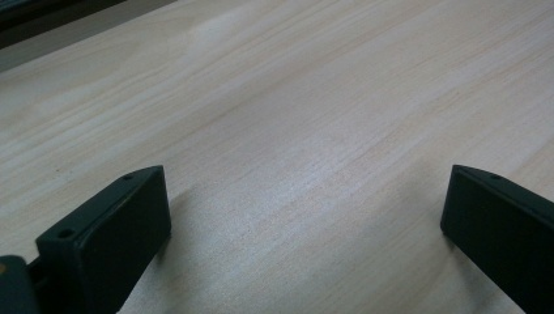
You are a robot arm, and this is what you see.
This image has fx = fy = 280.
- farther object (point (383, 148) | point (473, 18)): point (473, 18)
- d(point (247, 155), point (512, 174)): 14.3 cm
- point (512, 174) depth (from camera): 15.0 cm
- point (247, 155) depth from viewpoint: 15.7 cm
